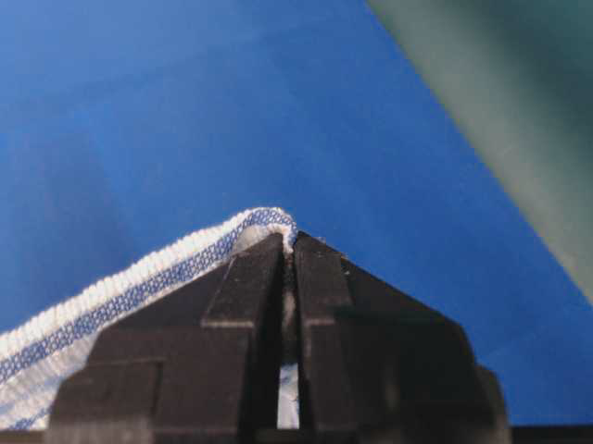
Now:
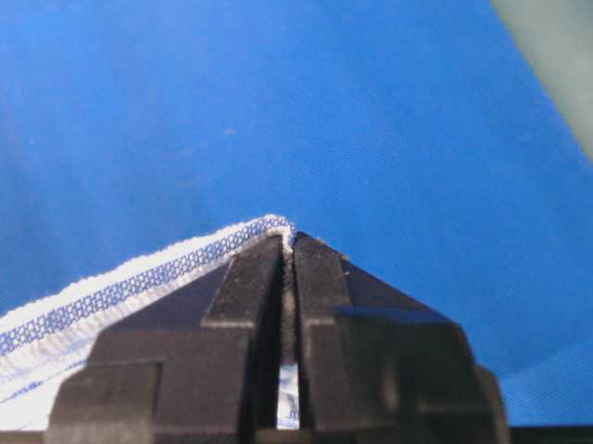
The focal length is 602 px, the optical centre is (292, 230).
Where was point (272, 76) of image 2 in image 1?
[259, 124]
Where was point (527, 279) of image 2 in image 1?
[471, 270]
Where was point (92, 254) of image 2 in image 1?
[117, 262]
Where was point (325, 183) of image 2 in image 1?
[304, 203]
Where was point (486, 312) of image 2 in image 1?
[439, 296]
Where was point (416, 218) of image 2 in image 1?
[379, 227]
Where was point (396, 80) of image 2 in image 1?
[358, 124]
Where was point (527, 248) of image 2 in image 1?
[470, 246]
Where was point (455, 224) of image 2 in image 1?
[410, 230]
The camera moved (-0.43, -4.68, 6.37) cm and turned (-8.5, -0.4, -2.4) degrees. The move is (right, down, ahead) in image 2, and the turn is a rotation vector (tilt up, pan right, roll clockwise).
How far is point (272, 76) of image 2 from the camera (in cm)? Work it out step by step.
In image 1: (259, 124)
Lens distortion: small
Corrected for the turn = (259, 124) rotated by (8.5, 0.4, 2.4) degrees = (269, 28)
Shift in y = 28 - 76 = -48 px
Pixels from centre = 28 - 230 = -202 px
Depth = (focal length × move down - pixels from centre × move ahead) / shift = (602 × (-4.68) - (-202) × 6.37) / (-48) = (-2817.36 - (-1286.74)) / (-48) = -1530.62 / (-48) = 31.9 cm
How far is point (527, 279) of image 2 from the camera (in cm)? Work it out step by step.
In image 1: (471, 270)
Lens distortion: small
Corrected for the turn = (471, 270) rotated by (8.5, 0.4, 2.4) degrees = (476, 188)
Shift in y = 188 - 279 = -91 px
Pixels from centre = 188 - 230 = -42 px
Depth = (focal length × move down - pixels from centre × move ahead) / shift = (602 × (-4.68) - (-42) × 6.37) / (-91) = (-2817.36 - (-267.54)) / (-91) = -2549.82 / (-91) = 28.0 cm
